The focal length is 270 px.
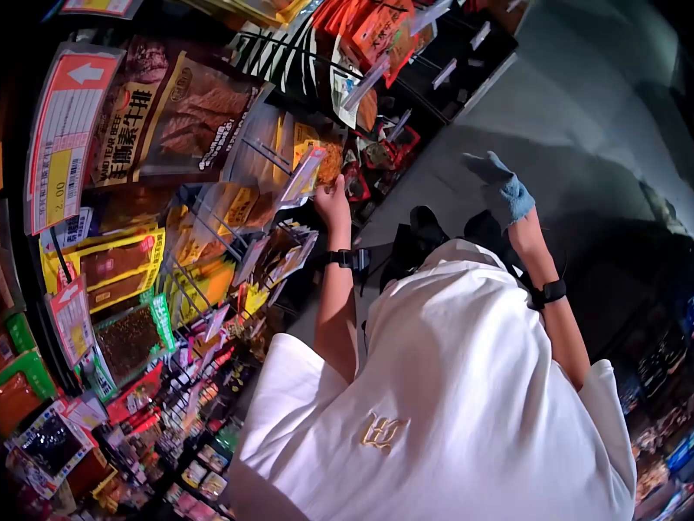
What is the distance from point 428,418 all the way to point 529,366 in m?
0.134

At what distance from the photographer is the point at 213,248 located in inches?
25.90

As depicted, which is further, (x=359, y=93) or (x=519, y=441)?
(x=359, y=93)

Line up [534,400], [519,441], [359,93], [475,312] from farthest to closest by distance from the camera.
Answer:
[359,93] > [475,312] > [534,400] > [519,441]

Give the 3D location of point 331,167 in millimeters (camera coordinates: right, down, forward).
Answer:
(-33, -192, 528)

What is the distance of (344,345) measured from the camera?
43.5 cm

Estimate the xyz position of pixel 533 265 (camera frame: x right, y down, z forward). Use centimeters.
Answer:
(28.1, 0.3, 33.2)

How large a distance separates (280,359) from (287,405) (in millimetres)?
63

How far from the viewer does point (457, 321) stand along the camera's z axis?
27.5 cm

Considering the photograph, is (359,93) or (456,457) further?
(359,93)

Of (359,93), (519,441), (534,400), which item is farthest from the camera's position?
(359,93)

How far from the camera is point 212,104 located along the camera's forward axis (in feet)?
0.707

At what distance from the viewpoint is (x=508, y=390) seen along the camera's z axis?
0.197m

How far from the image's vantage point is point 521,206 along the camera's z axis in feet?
1.063

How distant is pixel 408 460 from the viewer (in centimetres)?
15.9

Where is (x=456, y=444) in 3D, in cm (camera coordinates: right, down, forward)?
(8.4, 14.2, 15.8)

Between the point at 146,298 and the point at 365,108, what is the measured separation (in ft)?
2.192

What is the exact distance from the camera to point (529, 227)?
0.324 meters

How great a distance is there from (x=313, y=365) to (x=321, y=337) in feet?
0.377

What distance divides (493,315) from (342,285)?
27.7 centimetres

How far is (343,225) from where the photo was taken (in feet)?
1.736

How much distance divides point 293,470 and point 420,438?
112 mm
